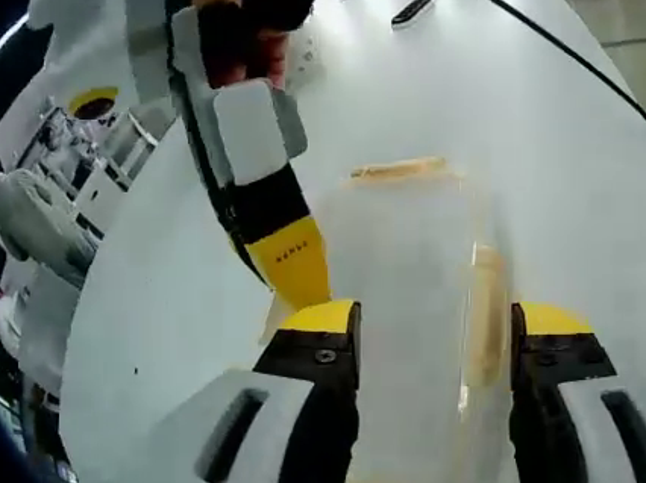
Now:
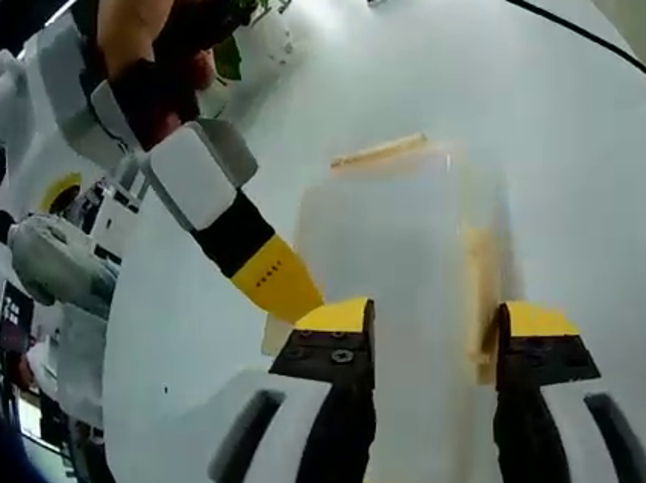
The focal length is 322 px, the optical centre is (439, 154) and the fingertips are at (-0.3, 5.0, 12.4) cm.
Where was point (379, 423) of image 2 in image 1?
[361, 424]
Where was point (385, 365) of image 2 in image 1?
[379, 370]
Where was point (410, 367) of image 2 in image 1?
[404, 373]
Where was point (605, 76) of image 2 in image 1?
[611, 123]
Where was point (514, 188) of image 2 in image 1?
[519, 214]
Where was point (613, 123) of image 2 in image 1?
[613, 166]
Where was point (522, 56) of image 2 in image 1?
[537, 96]
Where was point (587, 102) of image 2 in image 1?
[592, 144]
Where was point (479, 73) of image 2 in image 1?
[496, 107]
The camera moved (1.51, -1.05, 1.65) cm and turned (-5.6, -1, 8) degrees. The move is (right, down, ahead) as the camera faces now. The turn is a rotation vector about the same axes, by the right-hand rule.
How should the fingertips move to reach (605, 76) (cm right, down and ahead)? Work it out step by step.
Match in image 1: (611, 123)
Lens distortion: too large to triangulate
Estimated depth ≈ 23.4 cm
Right of the camera ≈ 13.7 cm
Down from the camera ≈ -6.4 cm
Offset = (right, down, depth) - fingertips = (13.7, -6.4, 23.4) - (-0.3, 5.0, 12.4) = (14.0, -11.4, 11.0) cm
Would the fingertips close on that exact spot? no
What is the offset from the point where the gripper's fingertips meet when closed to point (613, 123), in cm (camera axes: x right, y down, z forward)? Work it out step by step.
Match in image 1: (613, 166)
Lens distortion: too large to triangulate
Estimated depth ≈ 20.7 cm
Right of the camera ≈ 12.6 cm
Down from the camera ≈ -2.2 cm
Offset = (right, down, depth) - fingertips = (12.6, -2.2, 20.7) - (-0.3, 5.0, 12.4) = (12.9, -7.2, 8.3) cm
Would the fingertips close on that exact spot? no
